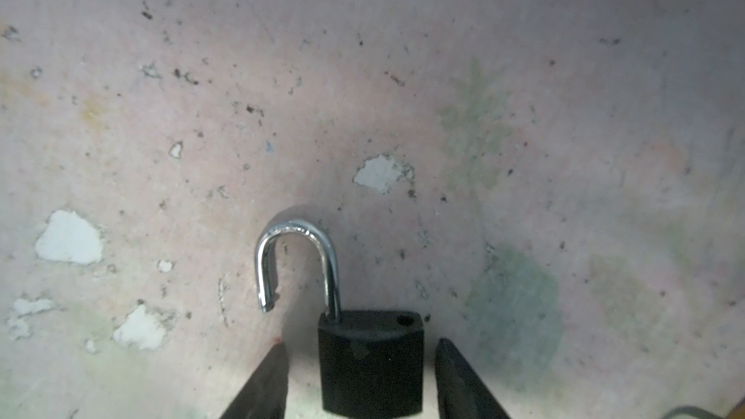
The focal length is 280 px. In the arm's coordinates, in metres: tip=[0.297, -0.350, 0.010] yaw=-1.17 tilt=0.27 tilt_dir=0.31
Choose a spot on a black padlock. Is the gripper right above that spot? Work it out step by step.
Black padlock: pixel (370, 360)
Going straight down, the gripper lands at: (356, 354)
Error right in the picture ≈ 0.004 m
Error up in the picture ≈ 0.007 m (measured parallel to the ground, though from here the point appears below the landing spot)
Picture right, in the arm's axes = (cos(yaw), sin(yaw)) = (cos(-1.17), sin(-1.17)) = (0.390, -0.921)
Picture up, in the arm's axes = (-sin(yaw), cos(yaw)) = (0.921, 0.390)
Move = error right · picture right + error up · picture up = 0.004 · (0.390, -0.921) + 0.007 · (0.921, 0.390) = (0.008, -0.001) m
Target = tip + move = (0.297, -0.350) + (0.008, -0.001) = (0.305, -0.351) m
Distance to move = √(0.008² + (-0.001)²) = 0.008 m
Lined up (within 0.02 m)? 0.008 < 0.02, so yes
